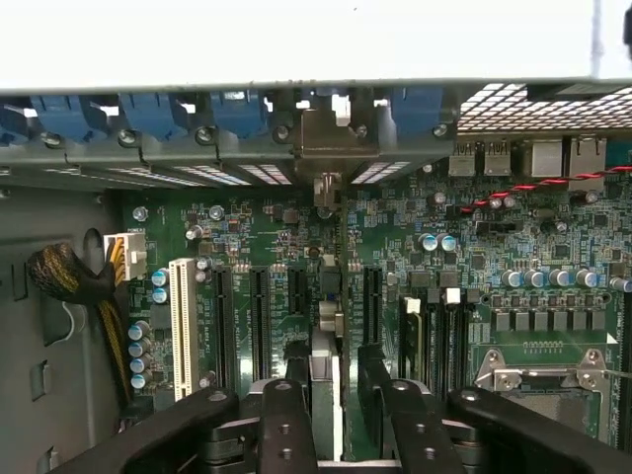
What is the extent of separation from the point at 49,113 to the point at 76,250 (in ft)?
0.372

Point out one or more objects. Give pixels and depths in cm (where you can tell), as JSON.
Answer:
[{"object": "blue clips", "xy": [238, 110], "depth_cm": 8.8}, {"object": "green motherboard", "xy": [513, 268], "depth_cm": 21.2}, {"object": "gpu", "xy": [326, 396]}]

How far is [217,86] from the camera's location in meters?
0.061

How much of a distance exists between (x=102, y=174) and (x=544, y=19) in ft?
0.421

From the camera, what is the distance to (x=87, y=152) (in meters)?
0.102

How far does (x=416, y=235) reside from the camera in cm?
21.1

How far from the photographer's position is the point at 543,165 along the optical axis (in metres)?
0.180

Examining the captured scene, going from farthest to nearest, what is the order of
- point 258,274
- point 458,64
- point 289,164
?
point 258,274 > point 289,164 > point 458,64

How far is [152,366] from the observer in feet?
0.708

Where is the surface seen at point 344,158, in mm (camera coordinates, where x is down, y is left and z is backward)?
(-22, -8, -104)

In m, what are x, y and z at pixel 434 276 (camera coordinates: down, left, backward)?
(0.019, -0.066, -0.212)

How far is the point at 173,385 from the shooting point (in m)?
0.217

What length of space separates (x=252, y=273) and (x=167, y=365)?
73 mm

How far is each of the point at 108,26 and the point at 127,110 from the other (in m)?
0.031

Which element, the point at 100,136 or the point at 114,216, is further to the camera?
the point at 114,216

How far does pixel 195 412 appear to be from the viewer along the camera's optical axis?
9.3cm

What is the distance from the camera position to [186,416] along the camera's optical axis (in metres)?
0.091

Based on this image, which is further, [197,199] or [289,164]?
[197,199]
